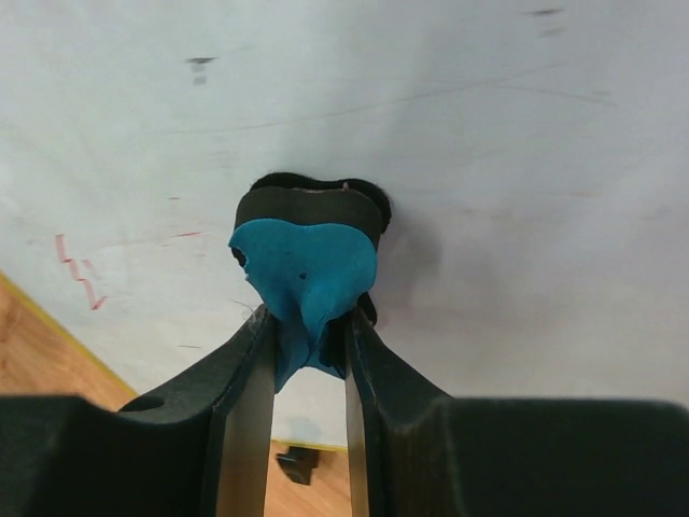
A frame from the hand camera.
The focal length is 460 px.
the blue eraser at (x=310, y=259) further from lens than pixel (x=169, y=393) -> yes
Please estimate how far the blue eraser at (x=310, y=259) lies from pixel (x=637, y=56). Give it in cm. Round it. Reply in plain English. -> distance from the blue eraser at (x=310, y=259) to pixel (x=637, y=56) is roughly 8 cm
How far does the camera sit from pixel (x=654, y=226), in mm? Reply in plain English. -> From the viewpoint of this photo, pixel (x=654, y=226) is 111 mm away.
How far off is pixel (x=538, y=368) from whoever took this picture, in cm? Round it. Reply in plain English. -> Measured from the camera, pixel (x=538, y=368) is 16 cm away.
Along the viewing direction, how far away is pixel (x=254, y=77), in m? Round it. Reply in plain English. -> The z-distance from the camera to pixel (x=254, y=77) is 0.10 m.
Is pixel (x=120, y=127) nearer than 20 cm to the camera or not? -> yes
